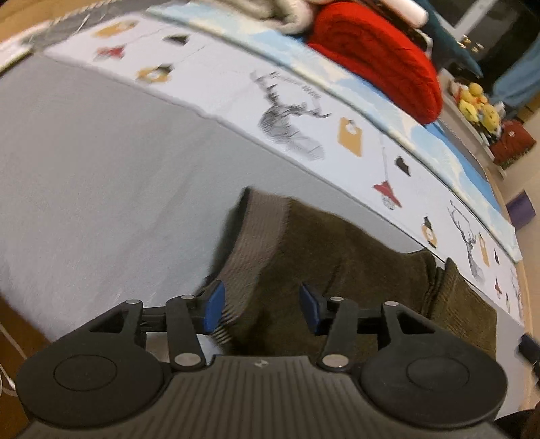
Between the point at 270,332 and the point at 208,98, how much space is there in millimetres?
363

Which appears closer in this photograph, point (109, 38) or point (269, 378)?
point (269, 378)

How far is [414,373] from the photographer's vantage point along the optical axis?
48 millimetres

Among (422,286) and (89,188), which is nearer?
(89,188)

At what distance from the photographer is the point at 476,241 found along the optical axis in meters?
0.580

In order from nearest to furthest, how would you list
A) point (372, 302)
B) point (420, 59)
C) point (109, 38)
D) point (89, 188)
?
point (89, 188) → point (372, 302) → point (109, 38) → point (420, 59)

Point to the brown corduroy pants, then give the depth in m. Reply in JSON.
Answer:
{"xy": [338, 270], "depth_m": 0.257}

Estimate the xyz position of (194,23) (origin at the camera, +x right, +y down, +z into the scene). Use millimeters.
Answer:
(-183, -543, 488)

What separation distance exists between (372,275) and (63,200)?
0.381 meters

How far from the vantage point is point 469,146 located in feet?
3.716

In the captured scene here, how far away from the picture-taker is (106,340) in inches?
2.37

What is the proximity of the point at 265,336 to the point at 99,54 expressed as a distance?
567mm

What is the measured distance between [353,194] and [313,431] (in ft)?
1.318

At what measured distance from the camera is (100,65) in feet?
1.047

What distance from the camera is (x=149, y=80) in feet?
1.128

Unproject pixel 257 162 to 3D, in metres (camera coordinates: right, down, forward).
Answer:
(-0.008, -0.090, 0.345)

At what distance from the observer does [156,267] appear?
230 mm

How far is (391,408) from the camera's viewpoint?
3.9 cm
